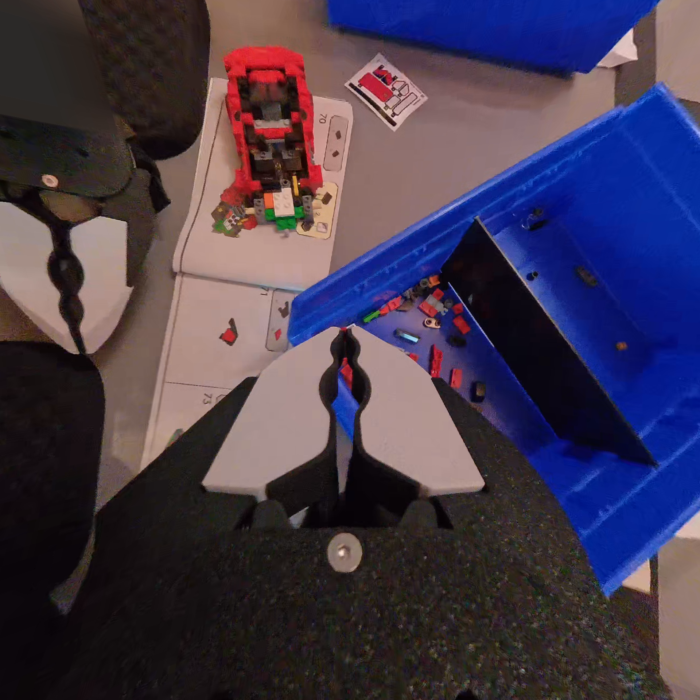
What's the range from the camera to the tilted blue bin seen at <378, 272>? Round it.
19 centimeters
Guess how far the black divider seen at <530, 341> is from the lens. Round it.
22 centimeters
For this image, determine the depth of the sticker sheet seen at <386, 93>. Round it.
29 centimeters
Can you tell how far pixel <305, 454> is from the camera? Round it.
7 centimeters
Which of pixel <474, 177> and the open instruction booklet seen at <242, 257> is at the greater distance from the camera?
Pixel <474, 177>
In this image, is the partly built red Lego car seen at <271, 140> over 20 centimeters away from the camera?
Yes
